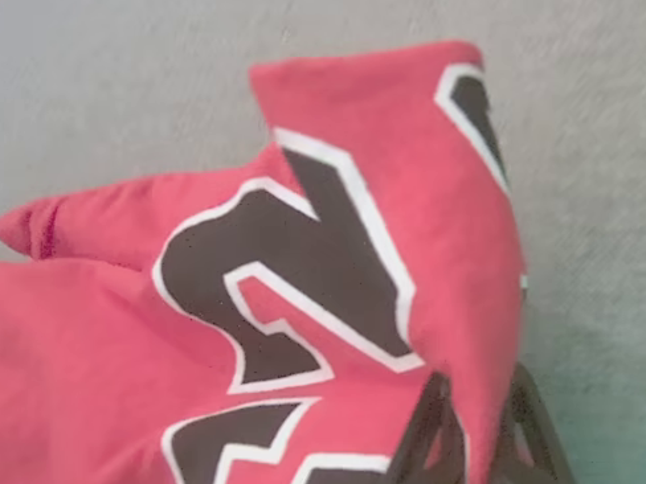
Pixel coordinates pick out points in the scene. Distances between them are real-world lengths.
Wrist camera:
The segment joining the point at [538, 324] and the point at [503, 12] has a length of 9.8 cm.
Of the point at [138, 60] and the point at [460, 369], the more distant from the viewpoint is the point at [138, 60].
A string stretched from the point at [138, 60] to the point at [460, 369] would measure 26.9 cm.
The point at [232, 15] sits 28.7 cm from the camera.
